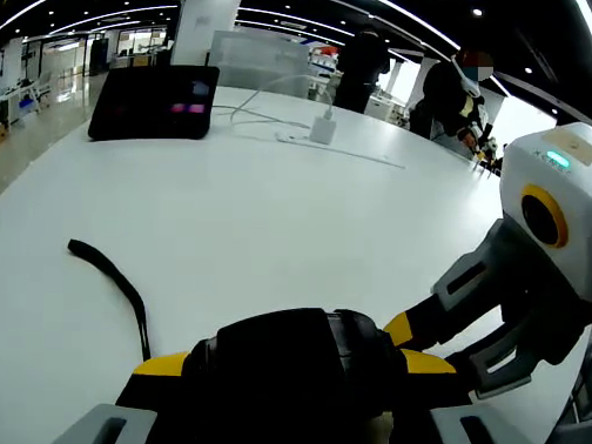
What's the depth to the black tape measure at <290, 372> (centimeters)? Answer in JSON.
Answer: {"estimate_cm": 6.3}
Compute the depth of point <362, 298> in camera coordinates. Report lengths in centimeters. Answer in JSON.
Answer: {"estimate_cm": 20.3}
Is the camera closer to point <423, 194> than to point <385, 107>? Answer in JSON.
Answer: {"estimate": true}
